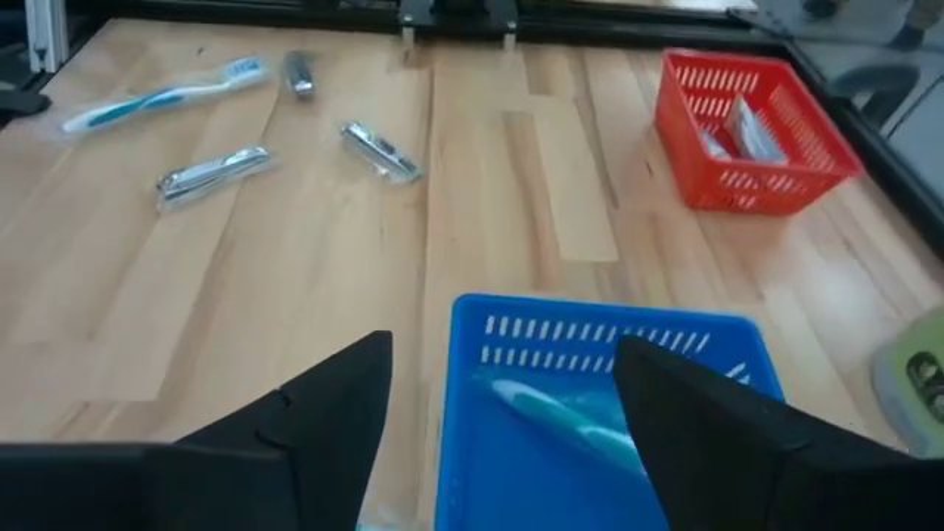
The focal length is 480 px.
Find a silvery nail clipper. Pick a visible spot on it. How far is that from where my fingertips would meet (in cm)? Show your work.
Where the fingertips would meet: pixel (514, 349), depth ≈ 10.9 cm
Silvery nail clipper: pixel (188, 183), depth ≈ 33.5 cm
Forward = object depth − fingertip depth = 33.5 − 10.9 = 22.6 cm
Right of the fingertips ≈ -20.7 cm
Down from the fingertips ≈ -7.8 cm
Total distance = √(forward² + right² + down²) = √(22.6² + (-20.7)² + (-7.8)²) = 31.6 cm
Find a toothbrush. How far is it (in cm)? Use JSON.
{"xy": [244, 73], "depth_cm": 42.7}
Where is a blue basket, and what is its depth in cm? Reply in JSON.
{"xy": [519, 484], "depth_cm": 23.5}
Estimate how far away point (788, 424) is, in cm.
6.4
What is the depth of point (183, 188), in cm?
33.4
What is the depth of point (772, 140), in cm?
40.0
